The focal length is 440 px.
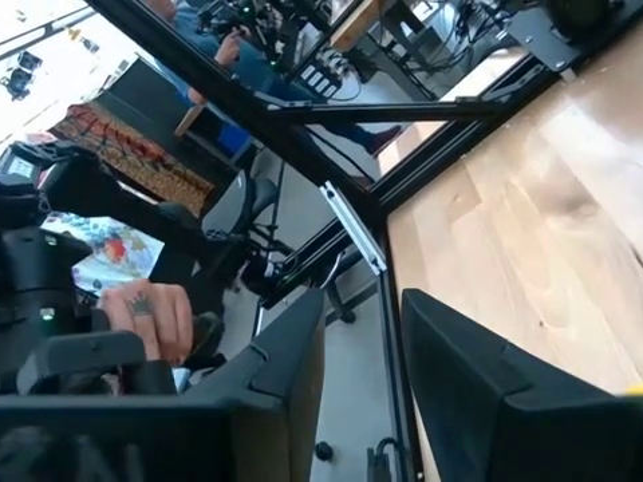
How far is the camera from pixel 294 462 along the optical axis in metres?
0.064

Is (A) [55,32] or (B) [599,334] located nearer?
(B) [599,334]

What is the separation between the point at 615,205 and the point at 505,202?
120 millimetres

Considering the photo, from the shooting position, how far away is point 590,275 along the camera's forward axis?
36.0 centimetres

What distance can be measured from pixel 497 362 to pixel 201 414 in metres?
0.051

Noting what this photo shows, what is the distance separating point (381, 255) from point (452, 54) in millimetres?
2260

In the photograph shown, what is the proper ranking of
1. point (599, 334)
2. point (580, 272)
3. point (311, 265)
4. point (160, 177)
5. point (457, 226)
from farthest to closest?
1. point (160, 177)
2. point (311, 265)
3. point (457, 226)
4. point (580, 272)
5. point (599, 334)

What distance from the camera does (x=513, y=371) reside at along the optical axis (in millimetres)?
66

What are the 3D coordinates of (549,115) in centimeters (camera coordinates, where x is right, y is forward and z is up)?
(26.9, 50.9, 14.7)

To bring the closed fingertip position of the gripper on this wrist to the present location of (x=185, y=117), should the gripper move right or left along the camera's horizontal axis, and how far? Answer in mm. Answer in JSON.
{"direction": "left", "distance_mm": 1163}

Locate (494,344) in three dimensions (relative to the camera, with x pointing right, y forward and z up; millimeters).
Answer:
(30, 76, -18)

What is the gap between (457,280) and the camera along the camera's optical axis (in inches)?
18.81

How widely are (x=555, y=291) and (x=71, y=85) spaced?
440.3 centimetres

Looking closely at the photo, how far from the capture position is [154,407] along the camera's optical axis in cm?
3.5

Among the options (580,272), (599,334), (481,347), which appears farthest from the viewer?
(580,272)

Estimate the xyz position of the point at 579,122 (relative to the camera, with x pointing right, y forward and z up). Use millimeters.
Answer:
(279, 467, 128)

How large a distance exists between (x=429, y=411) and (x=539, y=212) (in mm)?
407

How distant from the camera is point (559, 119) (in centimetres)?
49.3

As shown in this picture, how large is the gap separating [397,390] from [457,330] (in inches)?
15.55

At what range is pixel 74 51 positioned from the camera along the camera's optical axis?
12.774ft

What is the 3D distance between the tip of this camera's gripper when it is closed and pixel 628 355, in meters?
0.289

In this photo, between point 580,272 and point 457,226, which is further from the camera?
point 457,226

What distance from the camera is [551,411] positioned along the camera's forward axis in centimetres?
5.3

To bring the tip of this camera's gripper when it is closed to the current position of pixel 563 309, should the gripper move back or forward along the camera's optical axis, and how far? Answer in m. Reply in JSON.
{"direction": "forward", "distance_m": 0.253}

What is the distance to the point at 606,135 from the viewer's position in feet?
1.403

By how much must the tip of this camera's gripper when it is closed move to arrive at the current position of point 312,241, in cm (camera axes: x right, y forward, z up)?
(-2.6, 66.7, 1.7)

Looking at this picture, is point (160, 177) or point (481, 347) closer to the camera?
point (481, 347)
